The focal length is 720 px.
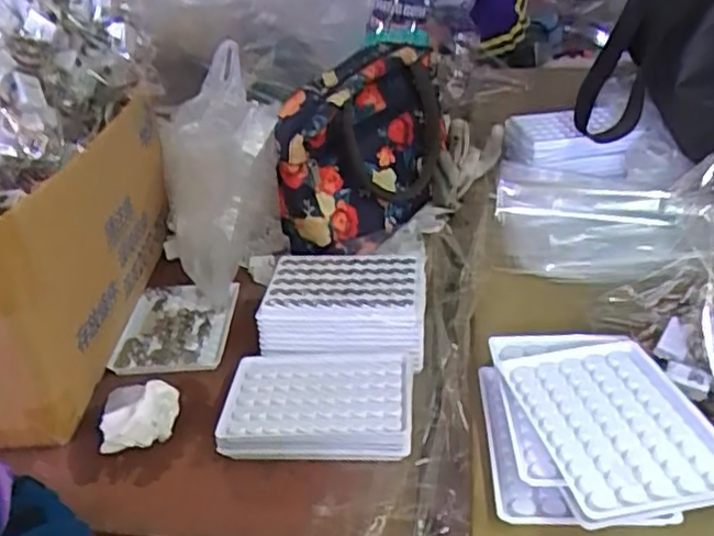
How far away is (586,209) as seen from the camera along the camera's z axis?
2.156 ft

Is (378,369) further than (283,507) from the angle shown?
Yes

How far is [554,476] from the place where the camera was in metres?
0.382

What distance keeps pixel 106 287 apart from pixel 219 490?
19.9cm

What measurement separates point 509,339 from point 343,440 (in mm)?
128

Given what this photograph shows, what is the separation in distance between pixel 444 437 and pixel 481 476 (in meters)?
0.090

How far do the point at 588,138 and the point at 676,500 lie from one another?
0.435 meters

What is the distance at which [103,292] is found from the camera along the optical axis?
0.572 m

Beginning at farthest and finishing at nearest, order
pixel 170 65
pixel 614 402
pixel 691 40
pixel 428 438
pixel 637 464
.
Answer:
pixel 170 65 > pixel 691 40 > pixel 428 438 > pixel 614 402 > pixel 637 464

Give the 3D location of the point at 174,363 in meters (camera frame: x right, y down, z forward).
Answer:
(-0.147, 0.076, 0.581)

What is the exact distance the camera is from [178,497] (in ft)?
1.538

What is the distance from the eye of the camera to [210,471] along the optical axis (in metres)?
0.485

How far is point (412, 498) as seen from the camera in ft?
1.489

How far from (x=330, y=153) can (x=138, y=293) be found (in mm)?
221

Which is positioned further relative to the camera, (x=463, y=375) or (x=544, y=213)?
(x=544, y=213)

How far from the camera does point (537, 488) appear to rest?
387mm

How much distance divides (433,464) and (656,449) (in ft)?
0.473

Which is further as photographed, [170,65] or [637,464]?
[170,65]

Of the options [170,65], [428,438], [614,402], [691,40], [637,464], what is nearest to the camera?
[637,464]

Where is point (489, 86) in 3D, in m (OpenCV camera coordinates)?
(0.188, -0.259, 1.028)

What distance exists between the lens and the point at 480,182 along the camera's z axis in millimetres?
760

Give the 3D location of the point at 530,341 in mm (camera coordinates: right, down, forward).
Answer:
(114, 48, 474)

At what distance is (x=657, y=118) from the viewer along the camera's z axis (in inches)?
27.24
